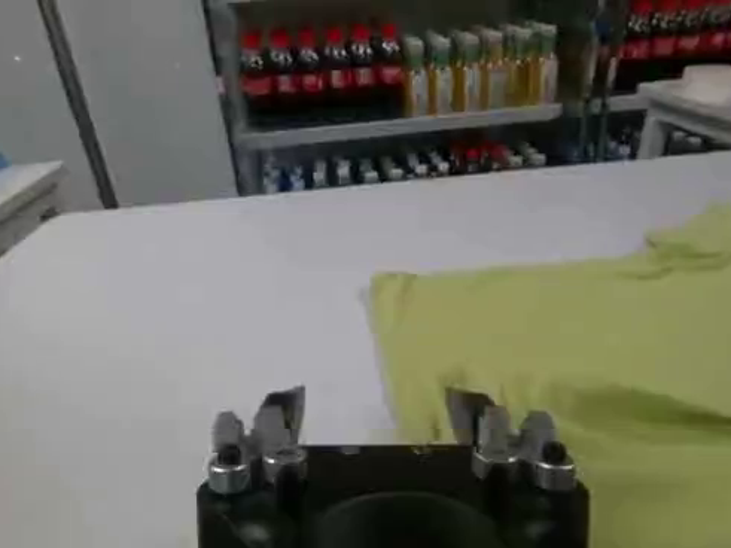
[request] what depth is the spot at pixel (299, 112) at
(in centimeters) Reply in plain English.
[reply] The spot at pixel (299, 112) is at a depth of 135.3 cm.
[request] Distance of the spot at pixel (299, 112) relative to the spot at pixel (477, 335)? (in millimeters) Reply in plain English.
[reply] As the crow flies, the spot at pixel (477, 335) to the spot at pixel (299, 112) is 1121 mm.
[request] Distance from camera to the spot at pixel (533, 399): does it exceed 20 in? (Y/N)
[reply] N
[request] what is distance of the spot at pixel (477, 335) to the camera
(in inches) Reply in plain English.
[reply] The spot at pixel (477, 335) appears at a camera distance of 15.0 in.
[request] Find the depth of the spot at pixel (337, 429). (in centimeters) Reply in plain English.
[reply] The z-distance from the camera to the spot at pixel (337, 429) is 31.1 cm.
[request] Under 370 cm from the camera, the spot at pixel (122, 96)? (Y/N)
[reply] Y
